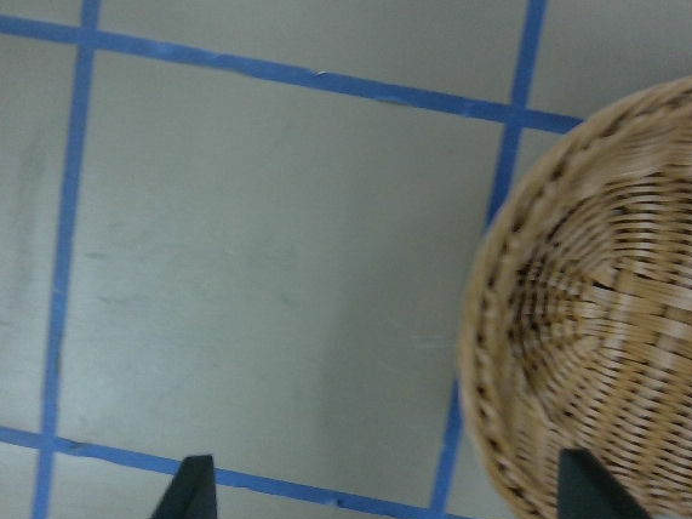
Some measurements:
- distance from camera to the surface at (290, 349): 32 cm
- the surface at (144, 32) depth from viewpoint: 30 cm
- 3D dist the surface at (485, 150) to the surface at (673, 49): 11 cm
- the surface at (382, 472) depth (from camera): 33 cm
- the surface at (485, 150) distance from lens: 30 cm
